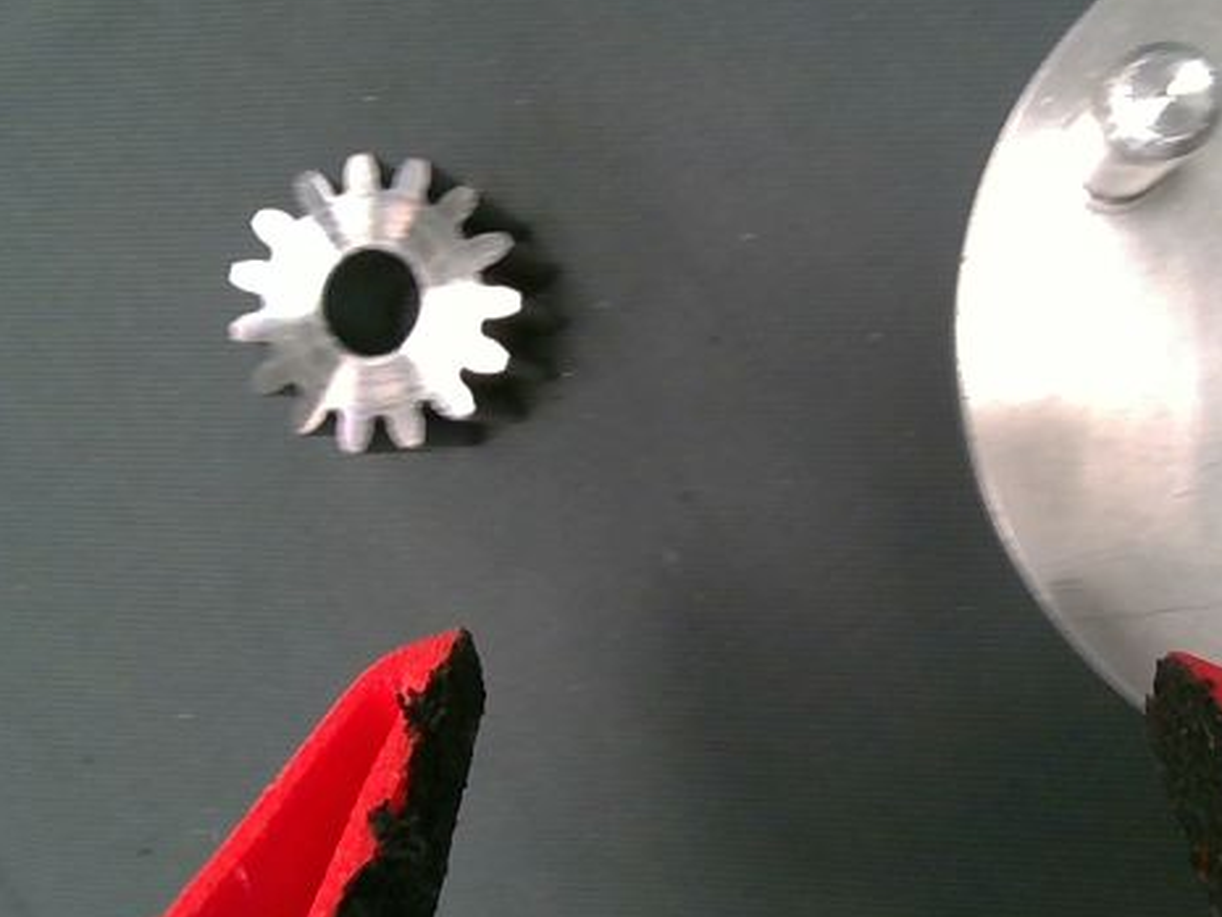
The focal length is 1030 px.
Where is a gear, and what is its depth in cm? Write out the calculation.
Pixel: (369, 248)
Edges: (301, 216), (472, 412)
Span in pixels = sqrt((472 - 301)**2 + (412 - 216)**2) = 260 px
True span ~ 3.6 cm
Distance from the camera = focal length * true span / span in pixels = 1030 * 3.6 / 260 = 14.3 cm
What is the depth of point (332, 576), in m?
0.163
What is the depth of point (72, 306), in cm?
16.8
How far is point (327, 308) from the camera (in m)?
0.139
